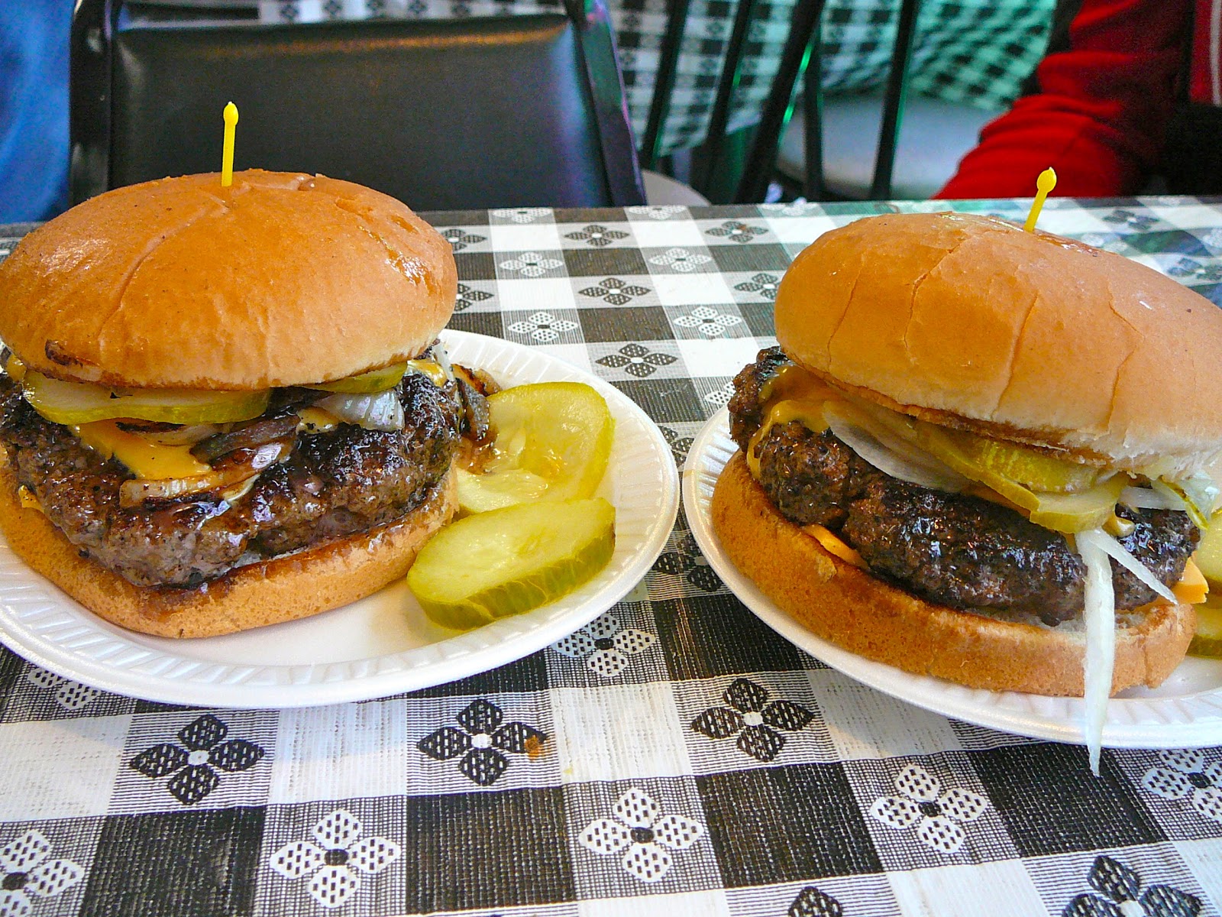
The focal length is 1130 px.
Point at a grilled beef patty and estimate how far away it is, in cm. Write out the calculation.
Position in the image: (939, 523)
Opposite edges: (733, 435), (1152, 601)
Size in pixels = √((1152 - 733)² + (601 - 435)²) = 451 px
Physical size ≈ 10.7 cm
Depth = focal length · physical size / size in pixels = 1130 · 10.7 / 451 = 26.8 cm
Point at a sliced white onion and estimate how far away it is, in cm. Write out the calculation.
Position in the image: (1097, 641)
Opposite edges: (1097, 529), (1097, 776)
Size in pixels = 776 - 529 = 247 px
Physical size ≈ 5.6 cm
Depth = focal length · physical size / size in pixels = 1130 · 5.6 / 247 = 25.6 cm
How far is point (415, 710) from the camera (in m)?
0.275
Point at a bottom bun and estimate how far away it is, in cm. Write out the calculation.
Position in the image: (926, 621)
Opposite edges: (724, 548), (1156, 684)
Size in pixels = √((1156 - 724)² + (684 - 548)²) = 453 px
Physical size ≈ 10.8 cm
Depth = focal length · physical size / size in pixels = 1130 · 10.8 / 453 = 26.9 cm
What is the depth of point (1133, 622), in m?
0.269
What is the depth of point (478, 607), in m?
0.274
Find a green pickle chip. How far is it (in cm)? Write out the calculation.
Position in the image: (512, 559)
Opposite edges: (415, 593), (612, 525)
Size in pixels = √((612 - 415)² + (593 - 525)²) = 208 px
Physical size ≈ 5.3 cm
Depth = focal length · physical size / size in pixels = 1130 · 5.3 / 208 = 28.8 cm
